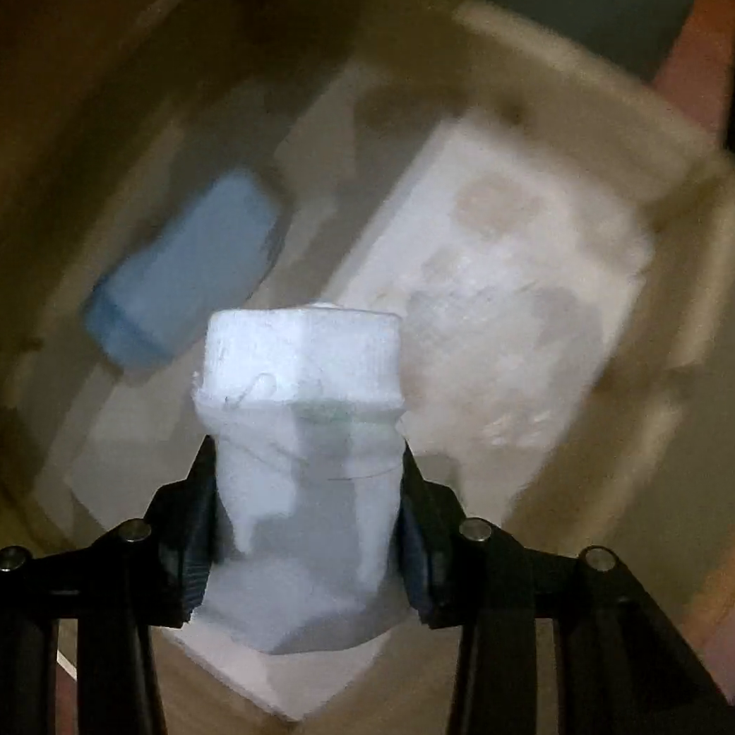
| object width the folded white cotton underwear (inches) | 1.6 |
